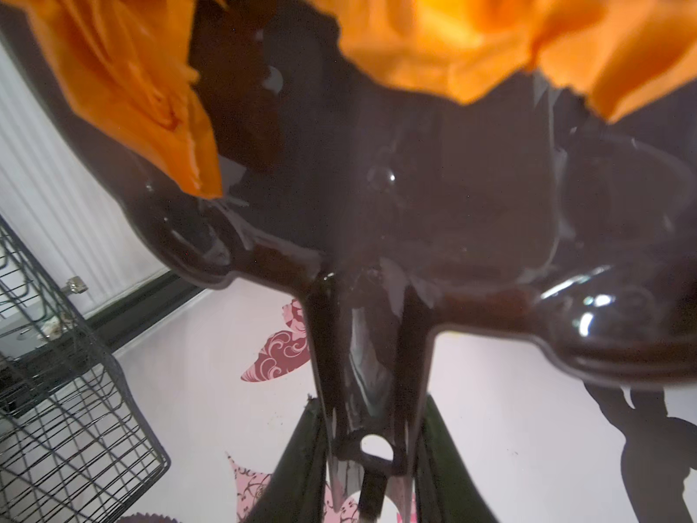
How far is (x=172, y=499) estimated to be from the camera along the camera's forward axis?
0.793ft

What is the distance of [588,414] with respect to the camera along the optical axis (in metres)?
0.308

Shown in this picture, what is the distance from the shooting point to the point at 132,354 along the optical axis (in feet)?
1.044

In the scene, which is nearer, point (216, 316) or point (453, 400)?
point (453, 400)

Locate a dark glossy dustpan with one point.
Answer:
[417,217]

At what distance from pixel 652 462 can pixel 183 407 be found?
46.0cm

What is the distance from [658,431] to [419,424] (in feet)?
1.350

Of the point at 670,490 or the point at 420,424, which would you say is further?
the point at 670,490

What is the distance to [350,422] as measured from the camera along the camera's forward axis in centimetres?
7.7

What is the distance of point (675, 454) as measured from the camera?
284 mm

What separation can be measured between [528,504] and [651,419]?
0.185 m

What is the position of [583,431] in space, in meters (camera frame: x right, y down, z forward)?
(0.247, 0.166, 0.296)

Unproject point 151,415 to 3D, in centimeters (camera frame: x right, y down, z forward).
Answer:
(-17.7, 13.0, 28.0)

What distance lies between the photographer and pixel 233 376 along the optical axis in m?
0.311

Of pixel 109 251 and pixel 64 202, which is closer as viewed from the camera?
pixel 64 202

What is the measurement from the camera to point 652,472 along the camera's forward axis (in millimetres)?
273

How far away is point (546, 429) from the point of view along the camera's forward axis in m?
0.296

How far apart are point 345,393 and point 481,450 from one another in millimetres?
279
